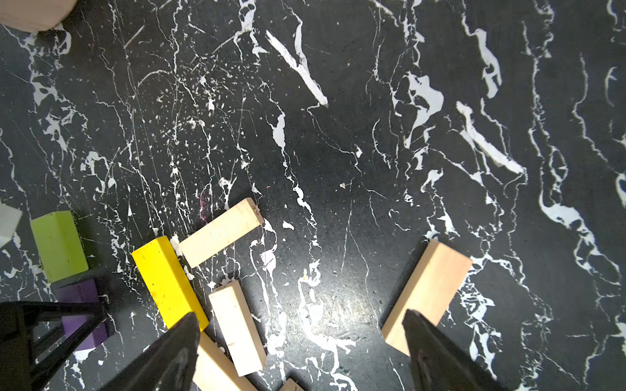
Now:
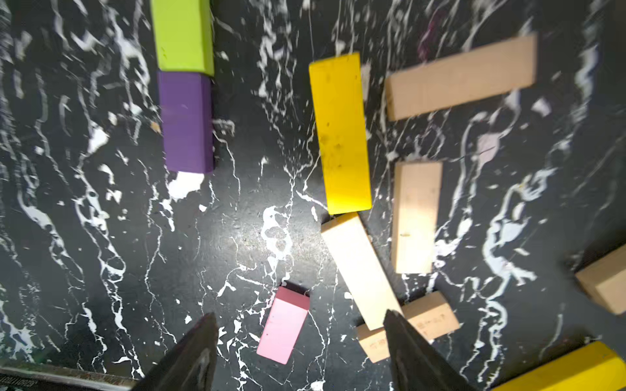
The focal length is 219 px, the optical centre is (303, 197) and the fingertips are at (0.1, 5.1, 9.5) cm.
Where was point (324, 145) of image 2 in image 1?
[155, 298]
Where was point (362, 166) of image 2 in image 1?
[183, 304]
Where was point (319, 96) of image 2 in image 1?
[142, 268]
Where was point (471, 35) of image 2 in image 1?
[226, 200]
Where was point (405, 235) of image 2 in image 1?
[231, 344]
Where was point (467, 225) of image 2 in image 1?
[283, 317]
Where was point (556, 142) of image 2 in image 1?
[309, 242]
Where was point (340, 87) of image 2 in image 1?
[152, 260]
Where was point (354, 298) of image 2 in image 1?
out of view
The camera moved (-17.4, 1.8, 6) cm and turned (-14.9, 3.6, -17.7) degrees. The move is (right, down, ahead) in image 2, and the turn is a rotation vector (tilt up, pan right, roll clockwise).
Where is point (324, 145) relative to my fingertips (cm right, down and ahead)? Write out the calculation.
Same point in image 1: (155, 298)
Lens distortion: small
Without the rotation = (155, 298) rotated by (14.9, -3.6, 17.7) degrees = (128, 189)
Shift in x = 128 - 324 = -196 px
Pixels from centre = 128 - 303 = -175 px
Depth = (focal length * move right - pixels from centre * move ahead) / shift = (219 * (-17.4) - (-175) * 6) / (-196) = (-3810.6 - (-1050)) / (-196) = -2760.6 / (-196) = 14.1 cm
Right of the camera ~ 1.3 cm
Down from the camera ~ -3.1 cm
From the fingertips = (right, down, depth) - fingertips = (1.3, -3.1, 14.1) - (0.1, 5.1, 9.5) = (1.2, -8.2, 4.6) cm
Between the fingers? no
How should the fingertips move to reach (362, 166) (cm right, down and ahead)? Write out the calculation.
Same point in image 1: (183, 304)
Lens distortion: small
Without the rotation = (183, 304) rotated by (14.9, -3.6, 17.7) degrees = (155, 203)
Shift in x = 155 - 362 = -207 px
Pixels from centre = 155 - 303 = -148 px
Depth = (focal length * move right - pixels from centre * move ahead) / shift = (219 * (-17.4) - (-148) * 6) / (-207) = (-3810.6 - (-888)) / (-207) = -2922.6 / (-207) = 14.1 cm
Right of the camera = (x - centre x) * depth / focal length = (362 - 303) * 14.1 / 219 = 3.8 cm
Down from the camera = (y - centre y) * depth / focal length = (166 - 197) * 14.1 / 219 = -2.0 cm
From the fingertips = (right, down, depth) - fingertips = (3.8, -2.0, 14.1) - (0.1, 5.1, 9.5) = (3.7, -7.1, 4.6) cm
Between the fingers? no
